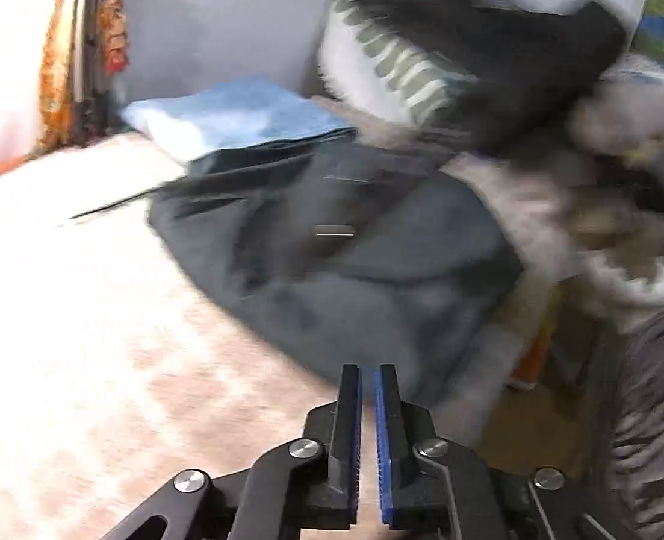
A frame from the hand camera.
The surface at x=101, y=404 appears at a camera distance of 16.9 cm.
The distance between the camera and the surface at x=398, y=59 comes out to 64.7 cm.
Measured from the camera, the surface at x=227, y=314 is 23.6 cm away.
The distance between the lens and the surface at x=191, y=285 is 25.4 cm.
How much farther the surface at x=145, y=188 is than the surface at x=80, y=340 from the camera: 14.8 cm.
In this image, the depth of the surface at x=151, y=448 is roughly 15.8 cm.
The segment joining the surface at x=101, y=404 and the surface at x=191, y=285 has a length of 11.0 cm.
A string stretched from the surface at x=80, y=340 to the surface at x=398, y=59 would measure 70.8 cm.
